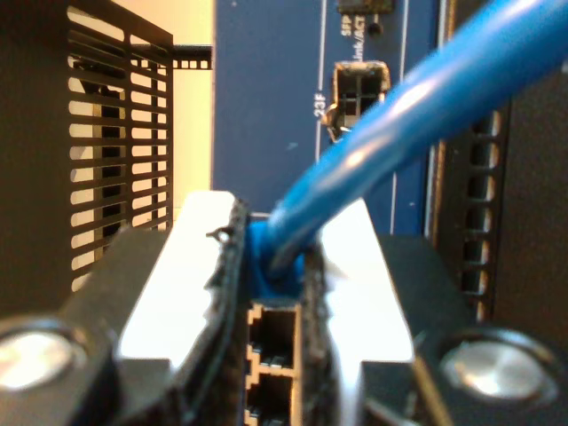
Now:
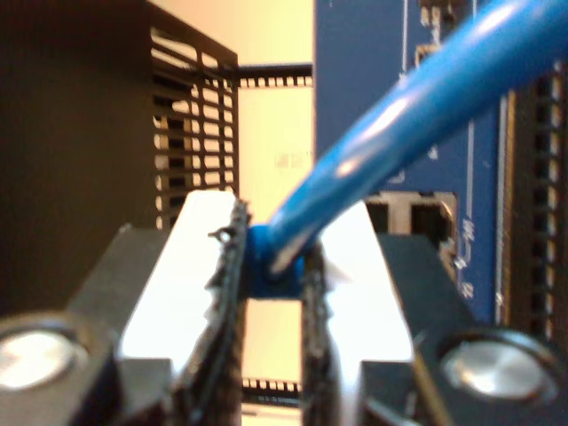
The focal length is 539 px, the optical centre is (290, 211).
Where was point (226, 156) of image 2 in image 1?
[160, 145]
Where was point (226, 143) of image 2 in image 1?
[160, 130]
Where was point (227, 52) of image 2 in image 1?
[162, 33]
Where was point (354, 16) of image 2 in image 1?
[264, 20]
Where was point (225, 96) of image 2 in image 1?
[159, 80]
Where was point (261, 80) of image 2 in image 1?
[203, 63]
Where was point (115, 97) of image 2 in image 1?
[23, 82]
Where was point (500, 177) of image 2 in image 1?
[425, 218]
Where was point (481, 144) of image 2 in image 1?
[406, 178]
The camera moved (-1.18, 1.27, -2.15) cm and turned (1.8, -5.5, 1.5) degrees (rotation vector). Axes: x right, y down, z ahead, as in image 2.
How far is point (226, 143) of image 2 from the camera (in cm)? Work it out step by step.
Match in image 1: (160, 130)
Lens distortion: small
Without the rotation = (160, 130) rotated by (-1.8, 5.5, -1.5) degrees = (212, 151)
Parallax in x = 212 - 226 = -14 px
Pixels from centre = 212 - 290 = -78 px
Depth = (focal length * move right - pixels from centre * move ahead) / parallax = (539 * (-1.18) - (-78) * (-2.15)) / (-14) = (-636.02 - 167.7) / (-14) = -803.72 / (-14) = 57.4 cm
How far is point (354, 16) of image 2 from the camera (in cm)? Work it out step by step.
Match in image 1: (264, 20)
Lens distortion: small
Without the rotation = (264, 20) rotated by (-1.8, 5.5, -1.5) degrees = (311, 39)
Parallax in x = 311 - 354 = -43 px
Pixels from centre = 311 - 290 = 21 px
Depth = (focal length * move right - pixels from centre * move ahead) / parallax = (539 * (-1.18) - 21 * (-2.15)) / (-43) = (-636.02 - (-45.15)) / (-43) = -590.87 / (-43) = 13.7 cm
